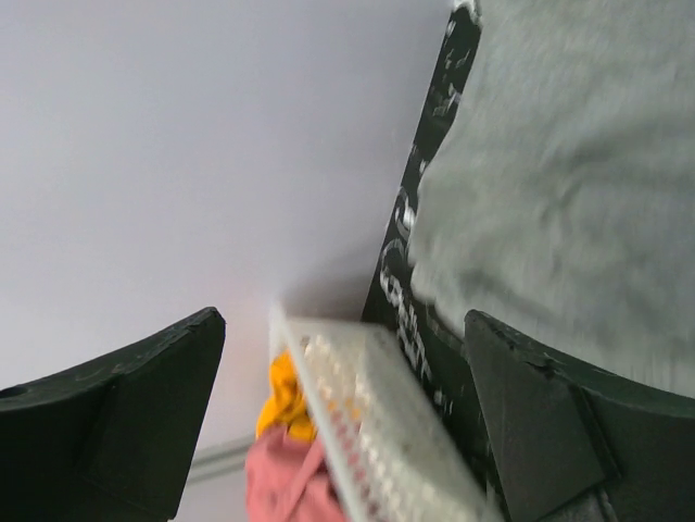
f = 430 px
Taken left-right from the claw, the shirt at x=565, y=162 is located 9.8 centimetres right.
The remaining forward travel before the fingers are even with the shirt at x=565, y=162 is 7.5 centimetres.
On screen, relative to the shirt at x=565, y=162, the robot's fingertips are lower.
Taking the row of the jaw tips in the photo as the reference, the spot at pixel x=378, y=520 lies below it.
